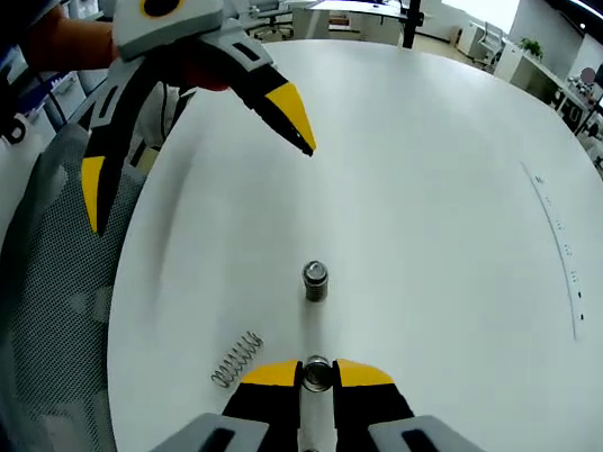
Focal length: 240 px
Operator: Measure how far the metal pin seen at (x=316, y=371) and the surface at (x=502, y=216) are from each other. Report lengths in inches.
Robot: ~10.6 inches
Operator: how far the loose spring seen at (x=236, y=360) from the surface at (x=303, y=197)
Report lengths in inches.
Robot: ~6.2 inches
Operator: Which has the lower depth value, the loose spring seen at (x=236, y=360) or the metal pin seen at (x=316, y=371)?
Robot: the metal pin
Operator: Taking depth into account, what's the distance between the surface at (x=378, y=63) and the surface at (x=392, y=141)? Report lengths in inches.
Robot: ~11.0 inches
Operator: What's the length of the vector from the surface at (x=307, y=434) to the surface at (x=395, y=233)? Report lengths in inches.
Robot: ~7.5 inches
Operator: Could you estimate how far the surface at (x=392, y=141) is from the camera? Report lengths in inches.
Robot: ~10.6 inches
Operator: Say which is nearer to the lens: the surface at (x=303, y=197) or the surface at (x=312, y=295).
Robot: the surface at (x=312, y=295)
